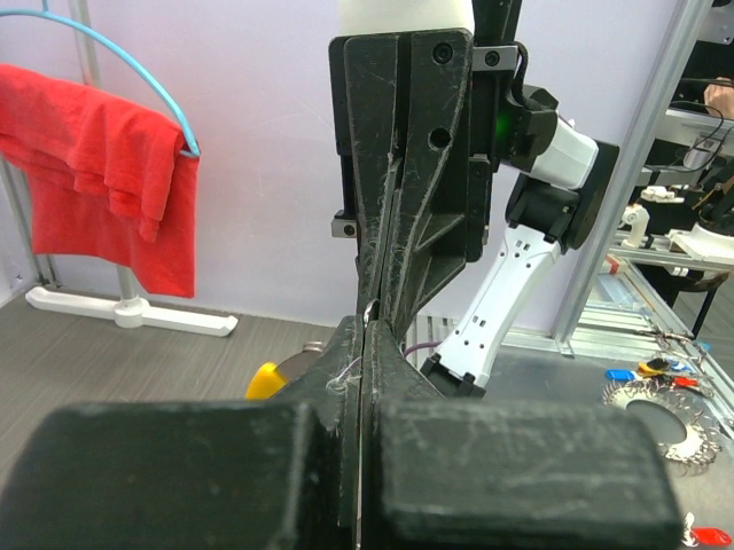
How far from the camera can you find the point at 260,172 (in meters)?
0.75

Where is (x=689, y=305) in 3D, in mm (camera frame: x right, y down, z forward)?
(1222, 109, 1681)

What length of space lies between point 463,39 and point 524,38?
0.55 metres

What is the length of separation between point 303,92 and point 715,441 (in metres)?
0.81

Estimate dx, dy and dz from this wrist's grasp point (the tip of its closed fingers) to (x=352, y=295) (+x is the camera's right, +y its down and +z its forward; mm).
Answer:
(-25, 18, 705)

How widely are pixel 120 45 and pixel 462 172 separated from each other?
694 mm

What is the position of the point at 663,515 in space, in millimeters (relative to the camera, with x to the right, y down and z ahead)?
(20, 16, 31)

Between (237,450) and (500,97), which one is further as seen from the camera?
(500,97)

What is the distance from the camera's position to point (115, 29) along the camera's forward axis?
2.151ft

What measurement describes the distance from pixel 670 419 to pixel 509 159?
24.43 inches

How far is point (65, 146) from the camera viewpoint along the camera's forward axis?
566 mm

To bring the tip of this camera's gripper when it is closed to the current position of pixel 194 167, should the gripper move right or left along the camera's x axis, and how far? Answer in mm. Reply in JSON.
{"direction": "left", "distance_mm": 209}

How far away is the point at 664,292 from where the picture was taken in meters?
1.34

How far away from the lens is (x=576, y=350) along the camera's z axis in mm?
834

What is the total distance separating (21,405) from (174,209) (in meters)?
0.34

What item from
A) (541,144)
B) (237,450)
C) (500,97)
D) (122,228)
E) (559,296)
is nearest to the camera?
(237,450)

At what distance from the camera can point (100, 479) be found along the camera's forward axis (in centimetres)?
3.2

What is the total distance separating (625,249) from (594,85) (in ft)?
2.32

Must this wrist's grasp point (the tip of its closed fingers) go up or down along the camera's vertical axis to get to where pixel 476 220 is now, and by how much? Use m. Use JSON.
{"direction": "up", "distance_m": 0.043}

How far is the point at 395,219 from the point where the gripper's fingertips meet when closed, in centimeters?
4.3

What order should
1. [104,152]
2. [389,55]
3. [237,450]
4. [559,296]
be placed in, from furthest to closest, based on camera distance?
[559,296], [104,152], [389,55], [237,450]

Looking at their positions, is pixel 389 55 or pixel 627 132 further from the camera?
pixel 627 132

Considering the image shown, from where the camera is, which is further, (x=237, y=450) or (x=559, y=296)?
(x=559, y=296)

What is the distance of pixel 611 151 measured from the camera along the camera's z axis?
1.600 feet

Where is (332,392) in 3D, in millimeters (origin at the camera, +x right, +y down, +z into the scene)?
(-7, 22, 86)

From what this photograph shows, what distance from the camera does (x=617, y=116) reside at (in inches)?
26.28

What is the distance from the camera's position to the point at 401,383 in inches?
3.58
